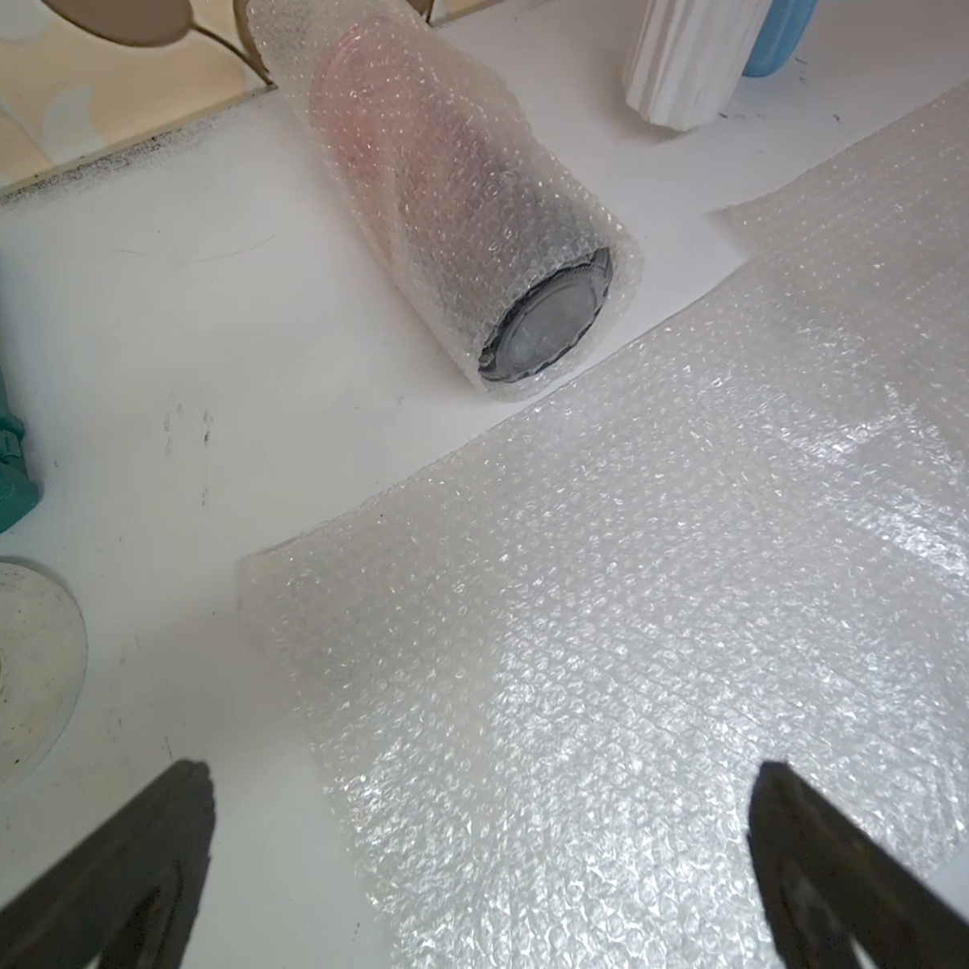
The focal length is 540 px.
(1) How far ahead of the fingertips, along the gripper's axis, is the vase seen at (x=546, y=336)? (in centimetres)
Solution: 25.9 centimetres
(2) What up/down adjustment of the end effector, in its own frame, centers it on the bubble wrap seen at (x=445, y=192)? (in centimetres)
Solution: Up by 8.6 centimetres
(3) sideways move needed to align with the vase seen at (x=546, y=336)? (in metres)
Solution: Right by 0.039 metres
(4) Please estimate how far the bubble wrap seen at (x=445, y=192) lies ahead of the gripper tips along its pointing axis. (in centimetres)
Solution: 27.0 centimetres
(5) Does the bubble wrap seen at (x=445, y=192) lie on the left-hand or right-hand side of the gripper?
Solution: Left
